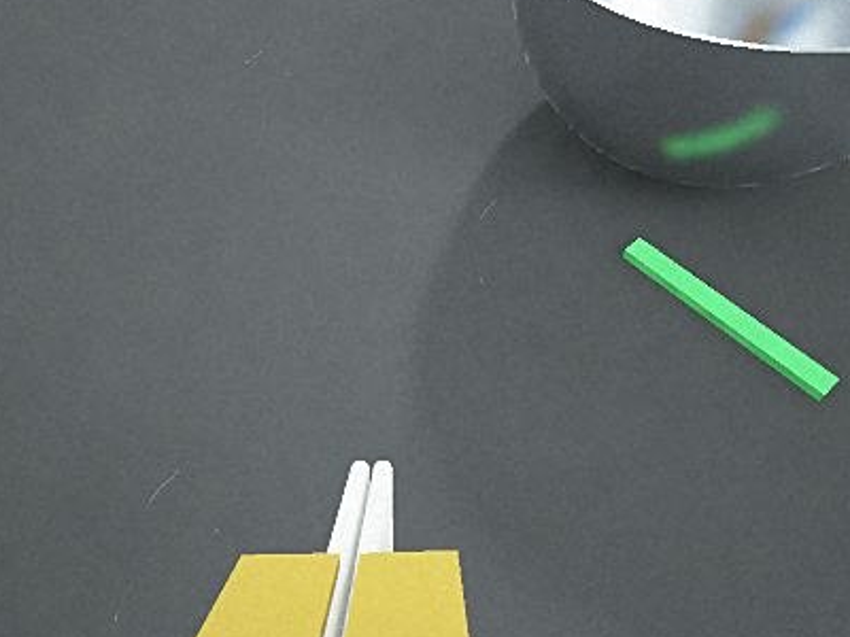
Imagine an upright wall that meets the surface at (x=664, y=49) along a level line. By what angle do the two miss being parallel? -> 1°.
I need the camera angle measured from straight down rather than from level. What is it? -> 34°.
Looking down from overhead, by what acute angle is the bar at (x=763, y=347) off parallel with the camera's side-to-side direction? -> 50°.
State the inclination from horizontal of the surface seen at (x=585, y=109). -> 72°.
